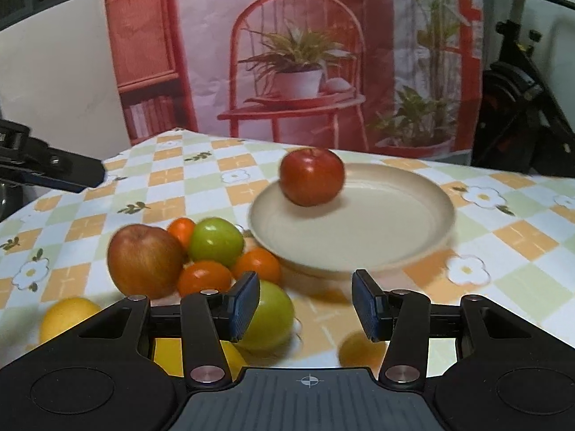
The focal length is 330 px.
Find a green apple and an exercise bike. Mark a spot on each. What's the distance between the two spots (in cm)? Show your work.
Green apple: at (216, 240), depth: about 26.0 cm
Exercise bike: at (524, 132), depth: about 104.7 cm
Offset across the image: about 94.3 cm
Depth offset = 104.7 - 26.0 = 78.7 cm
Distance = sqrt(offset across the image^2 + depth offset^2) = sqrt(94.3^2 + 78.7^2) = 122.8 cm
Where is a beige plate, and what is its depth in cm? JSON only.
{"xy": [388, 218], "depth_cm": 32.6}
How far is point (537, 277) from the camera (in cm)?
23.1
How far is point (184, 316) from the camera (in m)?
0.083
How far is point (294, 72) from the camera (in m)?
0.932
